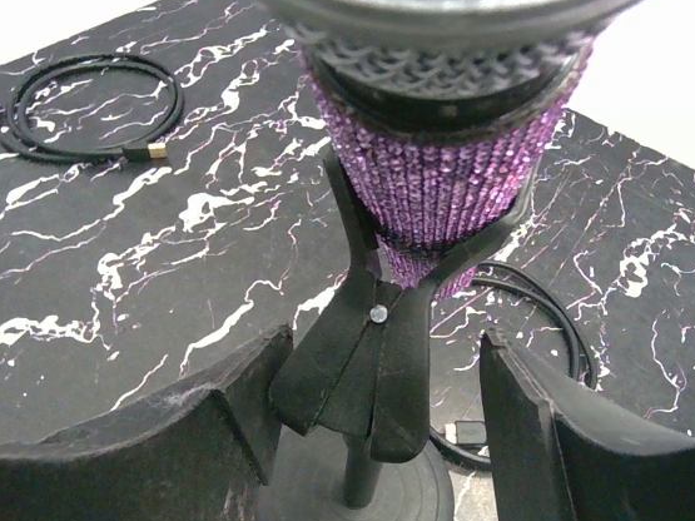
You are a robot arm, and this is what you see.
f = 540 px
How far does the camera sit from the spot at pixel (232, 0)? I'd estimate 63.5 centimetres.
How far does the camera sit from the spot at pixel (688, 64)? I'd estimate 48.6 centimetres.
How far does the camera sit from the clip at (380, 343)? I'd estimate 12.1 centimetres.
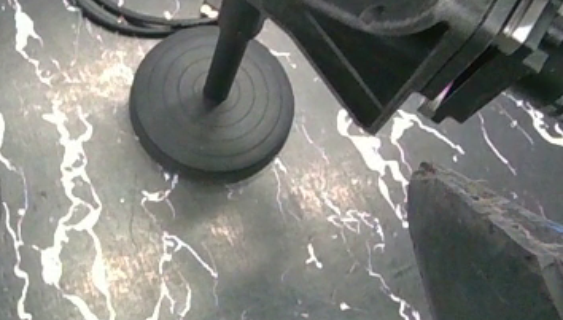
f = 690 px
How far does the camera sit from the spot at pixel (26, 26)? I'd estimate 45.1 centimetres.
How far does the camera sit from the spot at pixel (436, 37)? I'd estimate 20.9 centimetres.
How far does the camera sit from the spot at pixel (336, 70)? I'd estimate 27.2 centimetres.
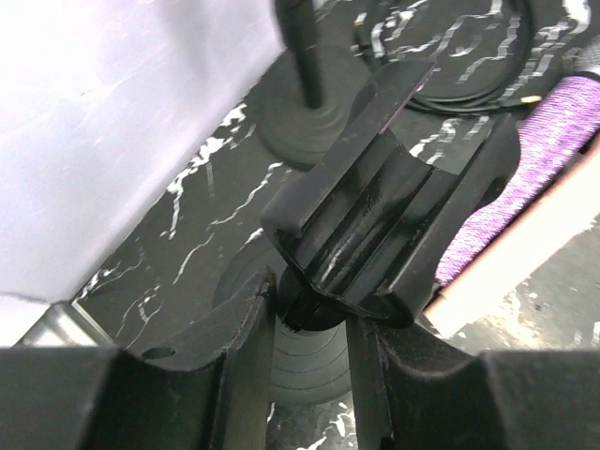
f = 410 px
How far does the camera sit from the mic post at (367, 234)? I'd estimate 9.7 centimetres.
How far does the camera sit from the spot at pixel (241, 71)? I'd estimate 35.0 centimetres.
How far does the camera sit from the spot at pixel (220, 106)? I'd estimate 35.8 centimetres.
